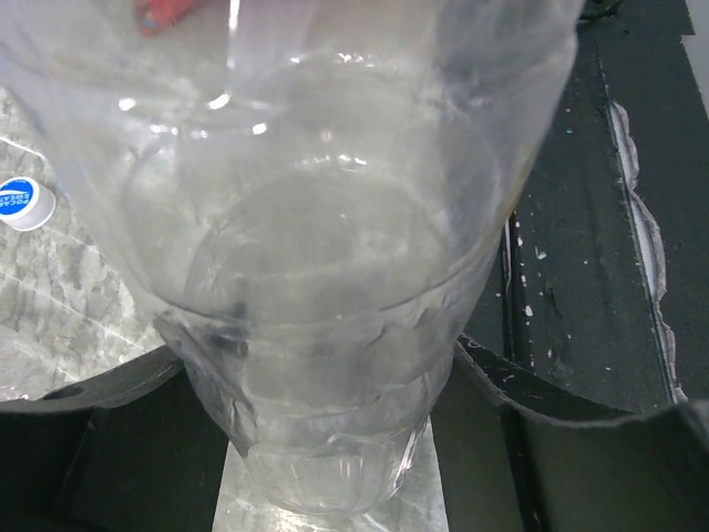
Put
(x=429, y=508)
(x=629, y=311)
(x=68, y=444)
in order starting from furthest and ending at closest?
1. (x=629, y=311)
2. (x=429, y=508)
3. (x=68, y=444)

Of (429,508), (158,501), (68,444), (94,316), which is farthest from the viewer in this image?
(94,316)

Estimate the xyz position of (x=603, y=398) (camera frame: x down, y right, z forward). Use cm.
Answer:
(6.1, 11.7, 20.2)

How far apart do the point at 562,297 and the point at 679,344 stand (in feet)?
0.182

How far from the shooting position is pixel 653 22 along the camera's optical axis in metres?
0.277

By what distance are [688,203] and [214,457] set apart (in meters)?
0.260

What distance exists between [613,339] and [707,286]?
0.182ft

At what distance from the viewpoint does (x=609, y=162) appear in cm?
24.5

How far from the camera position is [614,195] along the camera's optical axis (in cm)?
23.7

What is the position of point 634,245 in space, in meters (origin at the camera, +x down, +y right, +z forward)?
(-0.012, 0.148, 0.226)

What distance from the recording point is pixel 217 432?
11.7 centimetres

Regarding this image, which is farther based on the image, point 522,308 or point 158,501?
point 522,308

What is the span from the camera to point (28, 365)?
0.231 m

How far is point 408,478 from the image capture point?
0.648 ft

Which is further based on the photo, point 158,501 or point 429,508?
point 429,508

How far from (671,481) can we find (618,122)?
0.888 feet

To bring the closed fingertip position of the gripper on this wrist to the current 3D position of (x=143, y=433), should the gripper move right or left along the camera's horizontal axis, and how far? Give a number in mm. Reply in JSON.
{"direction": "left", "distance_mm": 32}

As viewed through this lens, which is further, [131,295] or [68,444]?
[131,295]

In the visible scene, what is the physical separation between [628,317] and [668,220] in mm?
60

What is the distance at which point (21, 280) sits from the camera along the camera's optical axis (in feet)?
0.820

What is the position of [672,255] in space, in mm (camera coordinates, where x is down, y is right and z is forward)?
(-7, 164, 220)

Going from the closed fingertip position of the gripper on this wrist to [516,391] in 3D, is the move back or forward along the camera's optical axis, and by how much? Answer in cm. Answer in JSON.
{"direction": "back", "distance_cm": 6.9}

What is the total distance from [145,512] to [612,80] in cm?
31.4

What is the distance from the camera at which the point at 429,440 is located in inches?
7.97

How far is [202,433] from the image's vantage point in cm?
10.6

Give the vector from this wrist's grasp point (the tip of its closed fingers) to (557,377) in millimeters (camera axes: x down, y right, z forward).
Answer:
(34, 104, 58)

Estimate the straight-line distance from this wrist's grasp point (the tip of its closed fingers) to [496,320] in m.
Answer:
0.114
